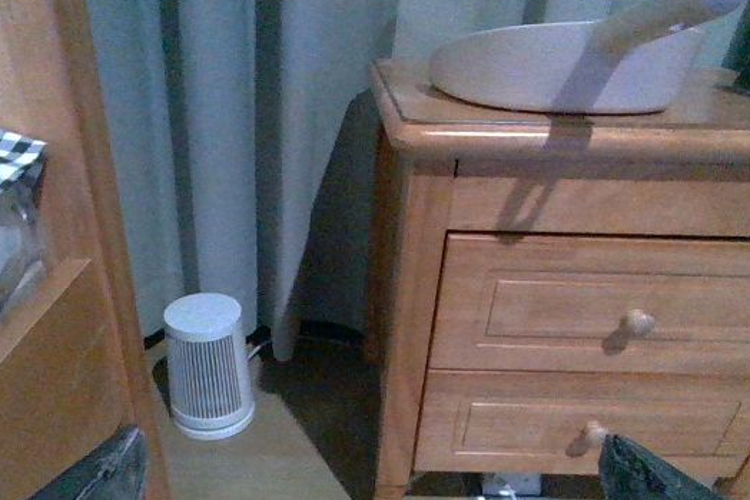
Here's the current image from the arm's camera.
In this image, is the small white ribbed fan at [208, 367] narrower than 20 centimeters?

yes

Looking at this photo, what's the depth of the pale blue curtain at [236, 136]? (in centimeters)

It's 76.3 centimeters away.

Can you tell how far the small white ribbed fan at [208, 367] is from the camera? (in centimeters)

Around 81.1 centimeters.

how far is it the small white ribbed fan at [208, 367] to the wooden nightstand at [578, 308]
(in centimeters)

Looks like 49.7 centimeters.

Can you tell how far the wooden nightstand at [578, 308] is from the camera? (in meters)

Looks like 0.517 meters.

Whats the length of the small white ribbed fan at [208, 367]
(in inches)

Maybe 8.7 inches.

